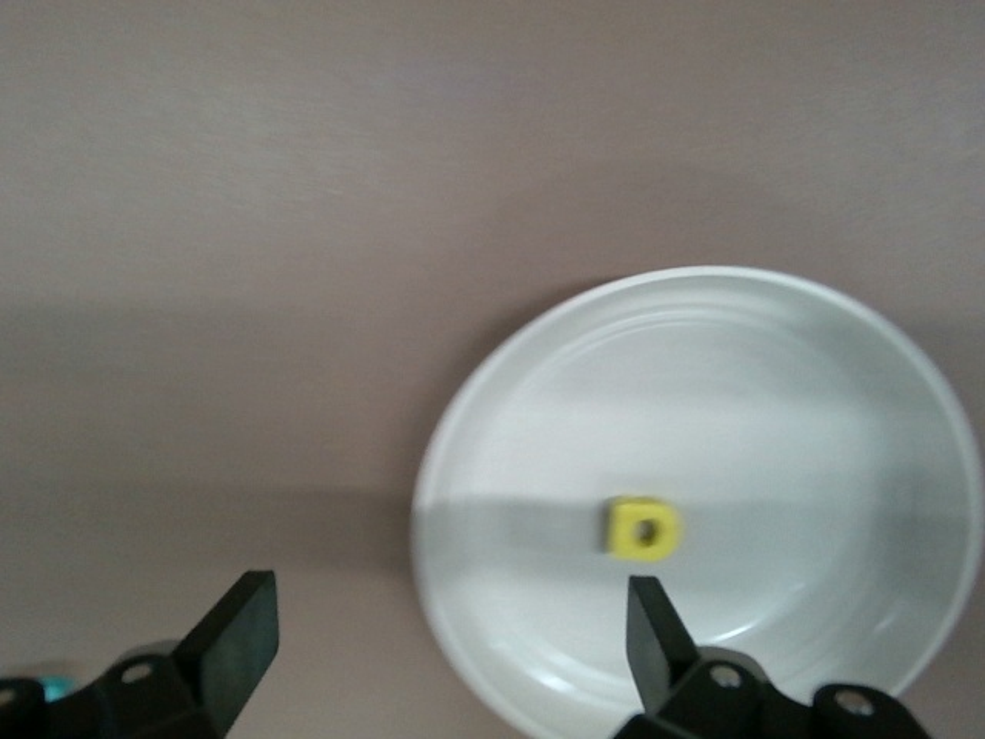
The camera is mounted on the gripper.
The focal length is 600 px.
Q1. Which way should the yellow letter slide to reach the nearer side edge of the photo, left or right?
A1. right

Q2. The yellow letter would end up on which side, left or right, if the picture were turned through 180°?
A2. left

